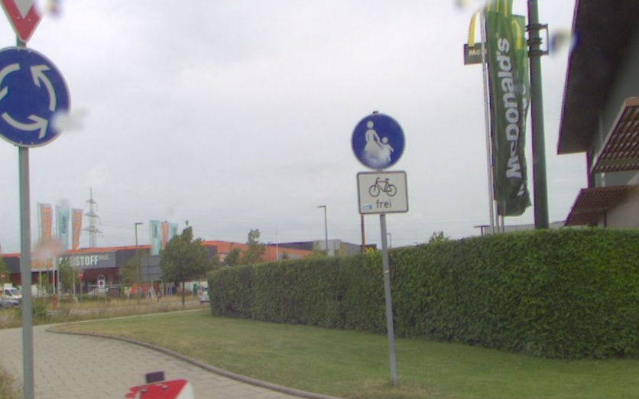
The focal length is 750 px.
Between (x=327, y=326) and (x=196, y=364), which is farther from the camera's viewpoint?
(x=327, y=326)

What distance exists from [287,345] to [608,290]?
217 inches

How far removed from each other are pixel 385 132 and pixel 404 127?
0.30 metres

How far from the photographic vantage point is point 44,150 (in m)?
4.89

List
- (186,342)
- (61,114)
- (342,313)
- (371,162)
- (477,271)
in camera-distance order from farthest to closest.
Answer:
(342,313), (186,342), (477,271), (371,162), (61,114)

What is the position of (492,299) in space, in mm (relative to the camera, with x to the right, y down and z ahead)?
(2555, 1446, 11384)

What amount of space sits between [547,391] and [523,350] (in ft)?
10.2

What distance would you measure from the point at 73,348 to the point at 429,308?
6811mm

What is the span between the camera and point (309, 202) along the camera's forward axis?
8292 mm

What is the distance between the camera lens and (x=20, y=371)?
1104cm

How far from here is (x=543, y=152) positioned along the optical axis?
56047mm

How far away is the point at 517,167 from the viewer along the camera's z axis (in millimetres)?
24003

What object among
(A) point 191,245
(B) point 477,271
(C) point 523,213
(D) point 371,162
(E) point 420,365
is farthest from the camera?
(A) point 191,245

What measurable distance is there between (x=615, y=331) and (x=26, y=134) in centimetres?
816

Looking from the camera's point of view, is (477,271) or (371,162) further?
(477,271)

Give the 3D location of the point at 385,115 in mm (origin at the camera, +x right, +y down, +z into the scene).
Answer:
(693, -858, 8318)

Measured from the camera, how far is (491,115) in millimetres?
23665

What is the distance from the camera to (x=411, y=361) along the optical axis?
10.8 meters

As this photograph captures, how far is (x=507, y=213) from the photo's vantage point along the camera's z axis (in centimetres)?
2672

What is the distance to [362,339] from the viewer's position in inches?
543

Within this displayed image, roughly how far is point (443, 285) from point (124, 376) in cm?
544

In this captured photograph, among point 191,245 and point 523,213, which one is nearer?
point 523,213

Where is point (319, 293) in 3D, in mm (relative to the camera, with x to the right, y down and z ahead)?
(-34, 2093, 17209)
